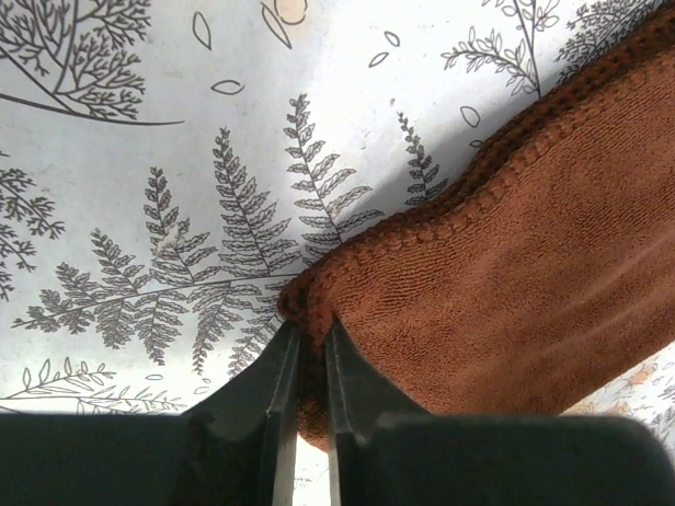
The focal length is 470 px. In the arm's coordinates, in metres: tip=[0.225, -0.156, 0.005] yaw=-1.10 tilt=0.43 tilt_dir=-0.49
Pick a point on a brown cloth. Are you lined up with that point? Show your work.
Brown cloth: pixel (604, 227)
Going straight down, the gripper lands at: (308, 320)
Gap right in the image ≈ 0.103 m
Gap up in the image ≈ 0.021 m
Image right, in the arm's axes = (cos(yaw), sin(yaw)) = (cos(-1.10), sin(-1.10)) = (0.454, -0.891)
Image up, in the arm's axes = (-sin(yaw), cos(yaw)) = (0.891, 0.454)
Move = gap right × image right + gap up × image up = 0.103 × (0.454, -0.891) + 0.021 × (0.891, 0.454) = (0.065, -0.082) m
Target = tip + move = (0.225, -0.156) + (0.065, -0.082) = (0.290, -0.238) m
Distance to move = √(0.065² + (-0.082)²) = 0.105 m
Lined up (within 0.02 m)? 0.105 ≥ 0.02, so no
